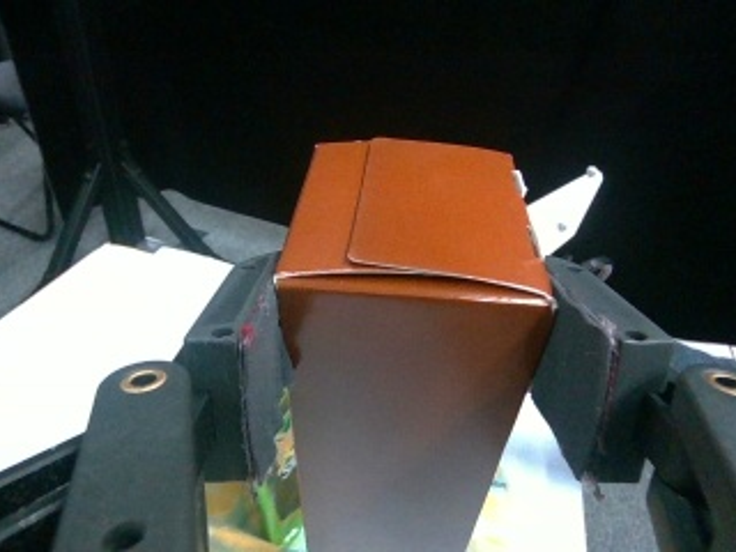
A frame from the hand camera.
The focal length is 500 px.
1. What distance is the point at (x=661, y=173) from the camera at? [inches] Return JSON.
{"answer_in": 45.5}
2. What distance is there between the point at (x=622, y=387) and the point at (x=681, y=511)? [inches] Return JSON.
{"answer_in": 0.7}
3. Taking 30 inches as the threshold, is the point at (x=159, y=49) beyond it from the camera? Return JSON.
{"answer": true}
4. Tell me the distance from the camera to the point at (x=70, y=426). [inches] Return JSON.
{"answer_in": 16.1}
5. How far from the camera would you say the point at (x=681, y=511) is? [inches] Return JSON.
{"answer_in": 2.5}
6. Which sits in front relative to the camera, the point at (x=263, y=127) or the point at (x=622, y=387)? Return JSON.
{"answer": "point at (x=622, y=387)"}
